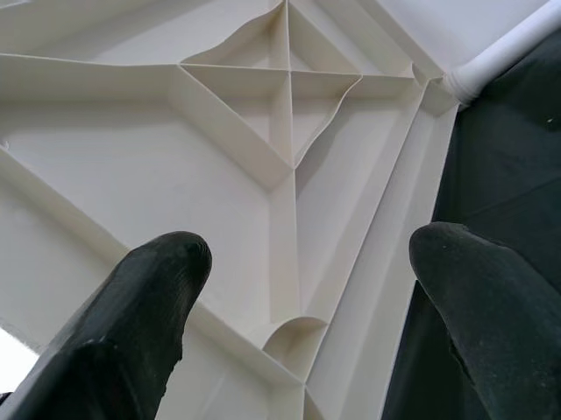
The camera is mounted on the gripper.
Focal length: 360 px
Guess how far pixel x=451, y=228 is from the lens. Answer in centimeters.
9.1 centimetres

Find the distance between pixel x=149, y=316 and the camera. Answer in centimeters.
6.6 centimetres

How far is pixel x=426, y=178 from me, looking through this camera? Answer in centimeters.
35.8 centimetres

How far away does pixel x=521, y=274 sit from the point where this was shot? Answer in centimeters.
6.6 centimetres

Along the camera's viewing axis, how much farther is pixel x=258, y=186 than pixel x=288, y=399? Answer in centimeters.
7.5 centimetres

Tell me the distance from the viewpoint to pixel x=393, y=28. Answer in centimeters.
44.6 centimetres

